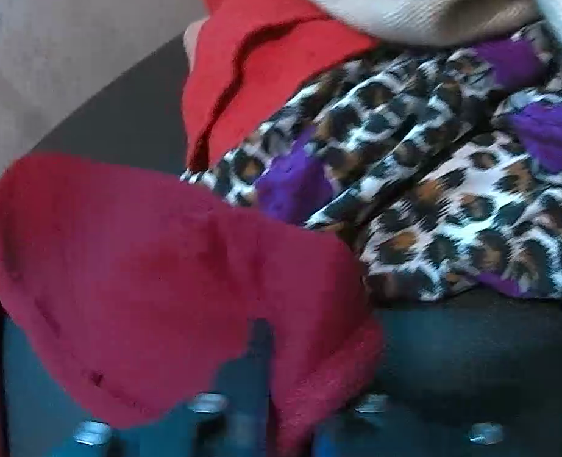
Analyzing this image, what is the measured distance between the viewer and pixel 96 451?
58mm

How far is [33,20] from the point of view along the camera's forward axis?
38.9 cm

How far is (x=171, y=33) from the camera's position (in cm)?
48.4

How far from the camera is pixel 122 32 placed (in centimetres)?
45.7

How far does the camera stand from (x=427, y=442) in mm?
62

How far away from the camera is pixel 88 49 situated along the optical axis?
0.46 m

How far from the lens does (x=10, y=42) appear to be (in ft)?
1.29

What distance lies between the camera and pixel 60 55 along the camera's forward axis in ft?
1.45

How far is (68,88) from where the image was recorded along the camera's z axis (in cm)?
48.1
